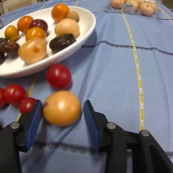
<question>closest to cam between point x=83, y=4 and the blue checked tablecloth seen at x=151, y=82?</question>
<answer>the blue checked tablecloth seen at x=151, y=82</answer>
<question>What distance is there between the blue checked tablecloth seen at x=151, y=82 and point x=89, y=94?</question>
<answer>8.8 cm</answer>
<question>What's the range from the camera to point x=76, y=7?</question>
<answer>24.0 cm</answer>
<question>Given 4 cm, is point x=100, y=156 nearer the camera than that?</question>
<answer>no</answer>
